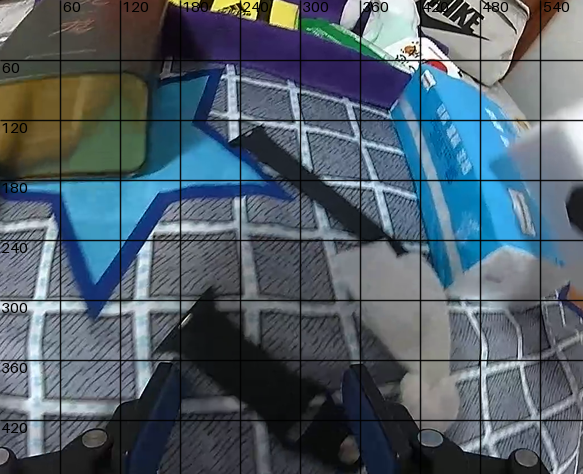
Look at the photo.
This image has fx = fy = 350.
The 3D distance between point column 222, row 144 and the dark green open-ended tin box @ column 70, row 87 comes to 8.9 cm.
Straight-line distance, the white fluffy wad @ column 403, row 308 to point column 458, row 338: 5.2 cm.
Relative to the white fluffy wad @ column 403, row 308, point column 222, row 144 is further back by 3.8 cm.
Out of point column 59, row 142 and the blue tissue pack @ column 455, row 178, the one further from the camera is the blue tissue pack @ column 455, row 178.
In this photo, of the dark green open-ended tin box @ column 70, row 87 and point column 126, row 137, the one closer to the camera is the dark green open-ended tin box @ column 70, row 87.
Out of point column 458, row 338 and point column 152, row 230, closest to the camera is point column 152, row 230.
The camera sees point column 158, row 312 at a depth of 12.0 cm.
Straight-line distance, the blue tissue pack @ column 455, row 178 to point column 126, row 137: 16.7 cm.
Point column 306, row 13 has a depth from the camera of 32.2 cm.
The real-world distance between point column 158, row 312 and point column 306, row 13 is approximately 34.6 cm.
